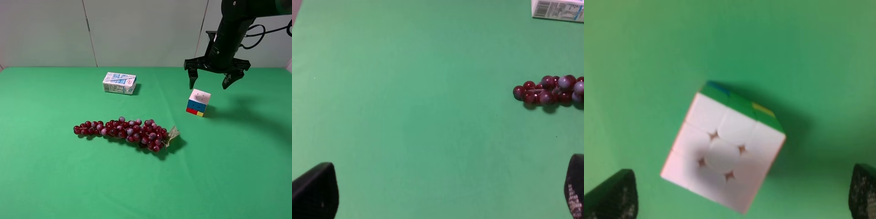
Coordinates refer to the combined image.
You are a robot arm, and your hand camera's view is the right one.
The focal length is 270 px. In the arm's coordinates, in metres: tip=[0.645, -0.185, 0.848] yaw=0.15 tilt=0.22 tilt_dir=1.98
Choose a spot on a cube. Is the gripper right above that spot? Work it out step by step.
Cube: pixel (723, 151)
Going straight down, the gripper lands at: (740, 153)
Error right in the image ~ -0.010 m
Error up in the image ~ 0.001 m
Image right, in the arm's axes = (cos(yaw), sin(yaw)) = (cos(0.15), sin(0.15)) = (0.989, 0.149)
Image up, in the arm's axes = (-sin(yaw), cos(yaw)) = (-0.149, 0.989)
Move = error right * image right + error up * image up = -0.010 * (0.989, 0.149) + 0.001 * (-0.149, 0.989) = (-0.010, -0.001) m
New position = tip + move = (0.645, -0.185) + (-0.010, -0.001) = (0.635, -0.186) m
Length of the move = sqrt((-0.010)**2 + (-0.001)**2) = 0.010 m
Lined up (within 0.02 m)? 0.010 < 0.02, so yes
